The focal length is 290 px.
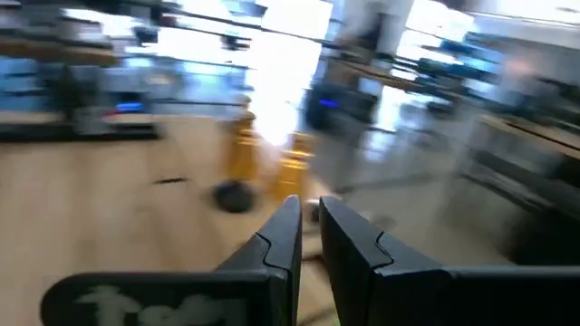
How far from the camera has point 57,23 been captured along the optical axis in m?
0.616

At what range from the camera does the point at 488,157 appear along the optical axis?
7.364ft

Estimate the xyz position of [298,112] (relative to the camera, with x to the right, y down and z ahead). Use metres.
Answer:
(0.139, -0.671, 4.050)

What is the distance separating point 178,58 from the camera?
3836 millimetres

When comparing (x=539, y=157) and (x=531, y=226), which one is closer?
(x=531, y=226)

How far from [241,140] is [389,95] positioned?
370.4cm

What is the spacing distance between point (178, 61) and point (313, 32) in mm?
1871

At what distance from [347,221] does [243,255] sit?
1.29 inches

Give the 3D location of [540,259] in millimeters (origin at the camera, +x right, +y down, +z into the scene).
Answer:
(1708, 663, 1975)

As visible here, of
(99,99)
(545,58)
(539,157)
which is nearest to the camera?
(99,99)

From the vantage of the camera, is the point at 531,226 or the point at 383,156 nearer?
the point at 531,226

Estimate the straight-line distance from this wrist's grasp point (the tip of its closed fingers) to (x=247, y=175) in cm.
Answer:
33.7

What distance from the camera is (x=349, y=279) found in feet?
0.247

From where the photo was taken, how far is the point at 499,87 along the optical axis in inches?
141.27

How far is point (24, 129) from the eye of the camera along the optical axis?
64.6cm

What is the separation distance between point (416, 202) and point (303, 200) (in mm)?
2547

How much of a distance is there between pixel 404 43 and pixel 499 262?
2.844 metres

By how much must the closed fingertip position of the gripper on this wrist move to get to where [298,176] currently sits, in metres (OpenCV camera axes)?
(0.004, 0.002, 0.301)

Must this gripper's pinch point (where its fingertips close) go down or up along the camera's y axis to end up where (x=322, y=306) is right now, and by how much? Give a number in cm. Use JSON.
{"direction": "down", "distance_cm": 20.0}

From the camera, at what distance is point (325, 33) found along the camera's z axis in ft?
13.546

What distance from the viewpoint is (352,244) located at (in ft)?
0.235

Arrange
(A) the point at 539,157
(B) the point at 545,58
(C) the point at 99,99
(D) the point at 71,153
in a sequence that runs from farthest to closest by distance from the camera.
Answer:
(B) the point at 545,58 → (A) the point at 539,157 → (C) the point at 99,99 → (D) the point at 71,153

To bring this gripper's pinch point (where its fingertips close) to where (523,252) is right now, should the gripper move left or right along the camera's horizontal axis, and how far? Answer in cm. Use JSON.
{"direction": "right", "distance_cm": 164.5}

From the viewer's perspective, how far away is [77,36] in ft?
2.094

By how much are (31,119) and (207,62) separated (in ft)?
12.080

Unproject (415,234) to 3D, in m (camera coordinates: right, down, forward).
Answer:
(0.948, 0.548, 2.191)

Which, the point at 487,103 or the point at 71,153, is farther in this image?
the point at 487,103
